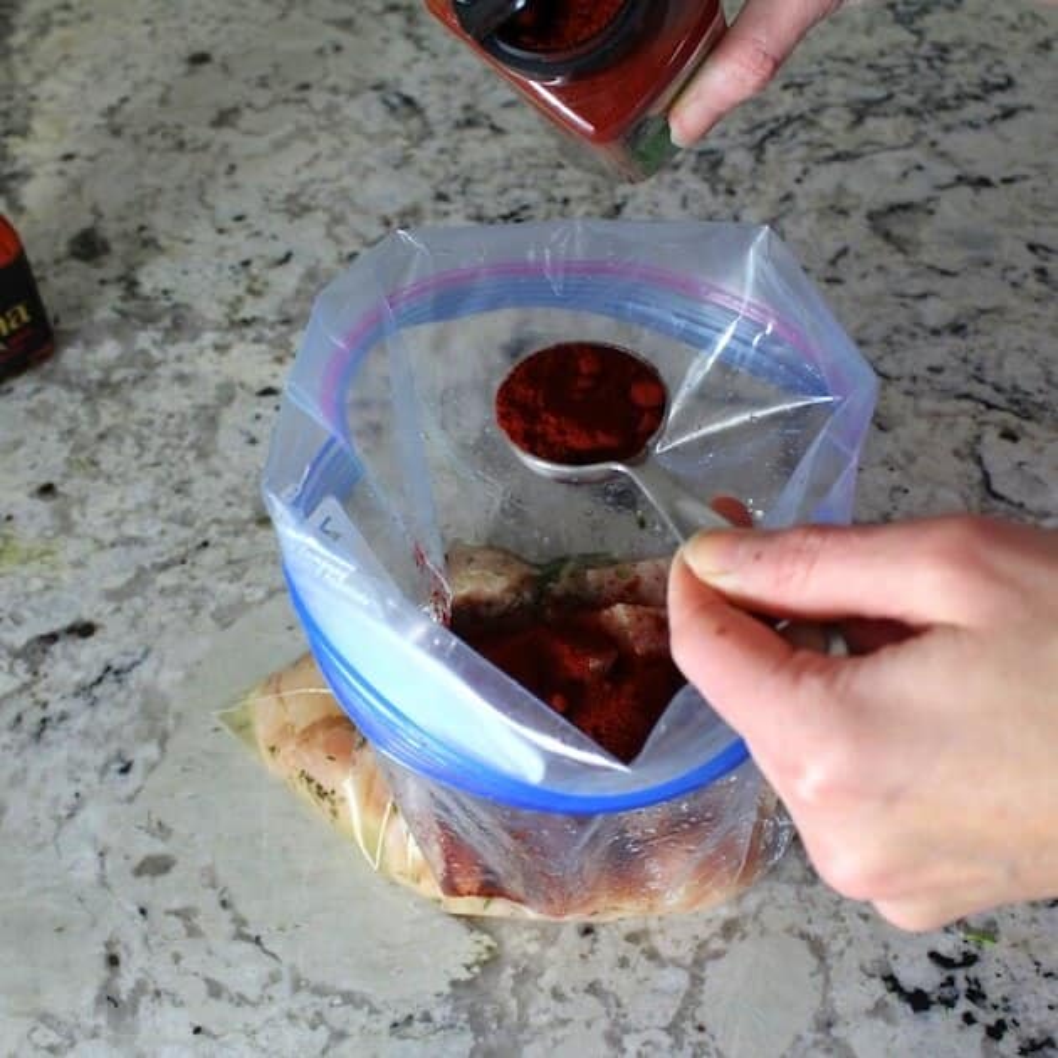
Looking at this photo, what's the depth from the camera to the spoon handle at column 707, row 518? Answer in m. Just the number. 0.516
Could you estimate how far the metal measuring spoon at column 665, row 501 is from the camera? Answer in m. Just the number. 0.527
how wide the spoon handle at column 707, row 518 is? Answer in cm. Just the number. 1.2
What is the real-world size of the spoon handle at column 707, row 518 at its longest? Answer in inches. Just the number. 2.8
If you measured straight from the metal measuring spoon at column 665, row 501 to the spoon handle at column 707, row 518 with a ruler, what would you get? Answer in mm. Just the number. 14
